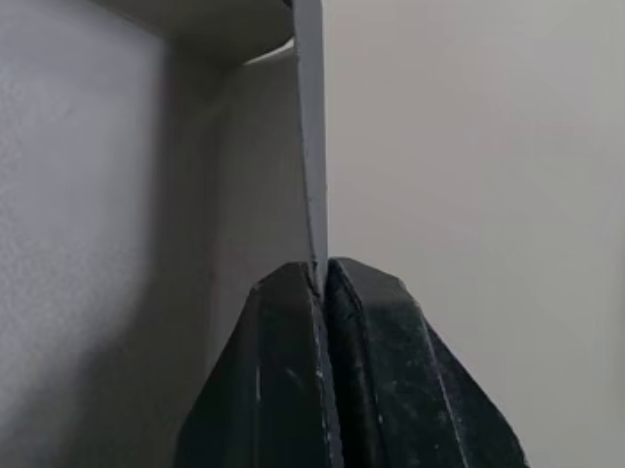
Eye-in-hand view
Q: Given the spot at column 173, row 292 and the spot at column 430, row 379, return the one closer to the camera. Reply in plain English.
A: Looks like the spot at column 430, row 379.
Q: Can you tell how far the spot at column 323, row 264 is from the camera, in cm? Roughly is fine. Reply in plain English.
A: That's 9 centimetres.
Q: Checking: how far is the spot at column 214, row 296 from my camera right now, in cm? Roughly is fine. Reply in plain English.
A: Around 12 centimetres.
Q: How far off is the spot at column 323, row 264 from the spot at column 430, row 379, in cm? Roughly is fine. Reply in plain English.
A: It comes to 3 centimetres.
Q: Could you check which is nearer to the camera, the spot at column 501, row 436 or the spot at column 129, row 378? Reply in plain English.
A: That would be the spot at column 501, row 436.
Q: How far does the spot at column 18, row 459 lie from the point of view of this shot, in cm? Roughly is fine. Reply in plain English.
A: 8 centimetres from the camera.
